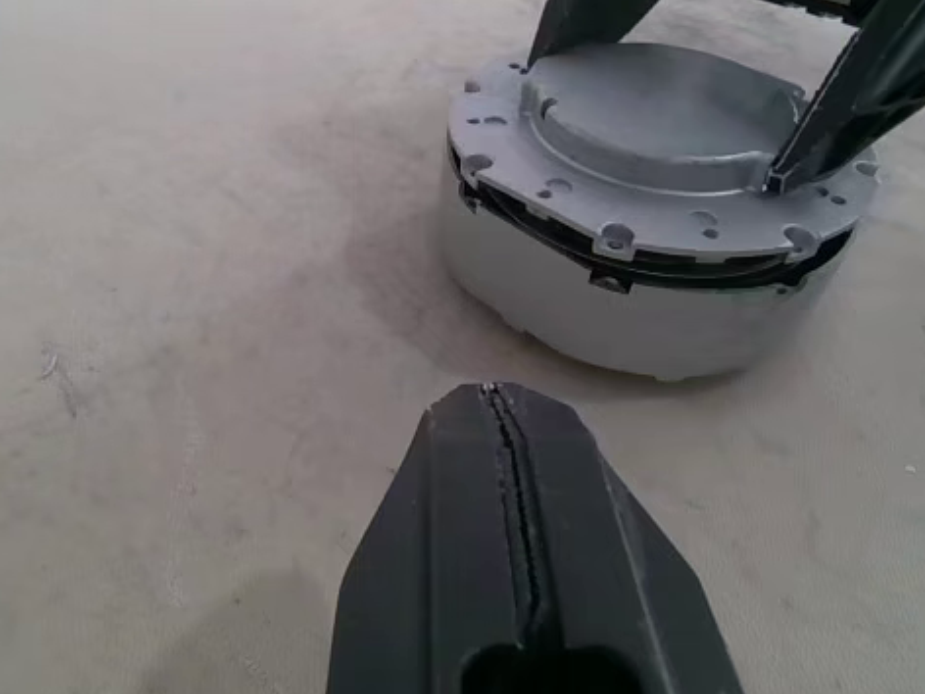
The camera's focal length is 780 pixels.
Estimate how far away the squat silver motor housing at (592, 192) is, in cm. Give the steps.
Physical size: about 8.3 cm
Edges: (449, 151), (839, 263)
Size in the image = sqrt((839 - 449)^2 + (263 - 151)^2) = 406 px
Depth = focal length * physical size / size in the image = 780 * 8.3 / 406 = 15.9 cm
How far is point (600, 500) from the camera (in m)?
0.069
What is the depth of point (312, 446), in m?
0.144
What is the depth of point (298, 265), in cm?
18.0
